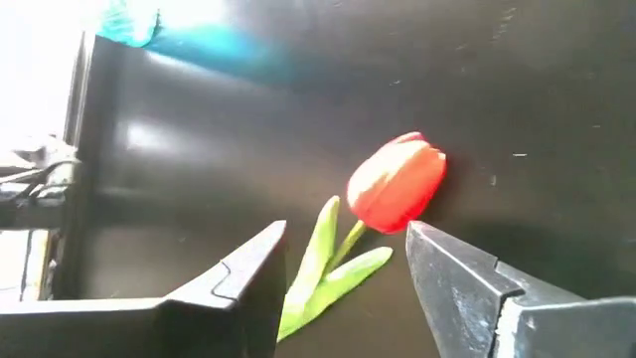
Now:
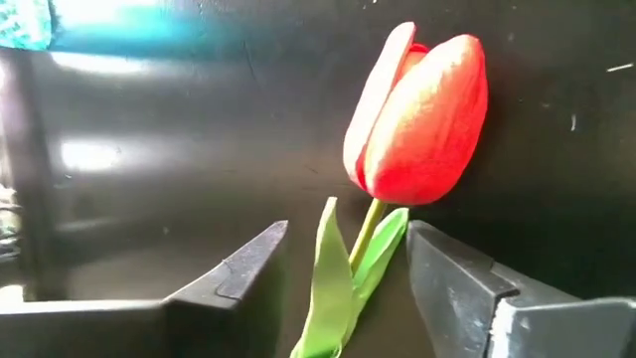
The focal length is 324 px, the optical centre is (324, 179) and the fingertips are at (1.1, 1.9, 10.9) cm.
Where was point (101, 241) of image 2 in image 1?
[134, 209]
